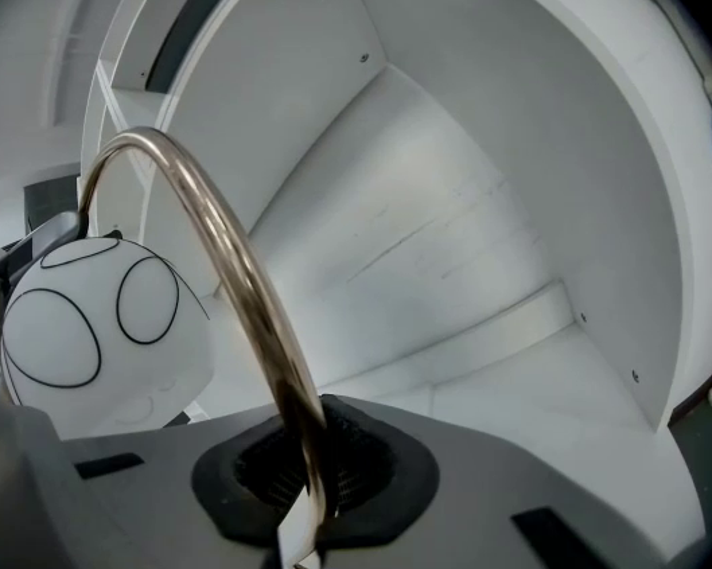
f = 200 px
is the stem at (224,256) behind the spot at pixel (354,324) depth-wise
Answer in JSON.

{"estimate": false}

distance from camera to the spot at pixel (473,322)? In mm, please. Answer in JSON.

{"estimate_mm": 340}

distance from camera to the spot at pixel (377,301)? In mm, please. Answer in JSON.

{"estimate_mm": 394}

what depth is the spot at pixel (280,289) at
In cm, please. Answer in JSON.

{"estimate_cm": 46.2}

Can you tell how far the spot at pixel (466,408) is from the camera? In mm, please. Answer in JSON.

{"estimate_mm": 294}

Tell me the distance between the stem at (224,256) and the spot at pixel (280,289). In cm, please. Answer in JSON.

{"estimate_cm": 42.5}

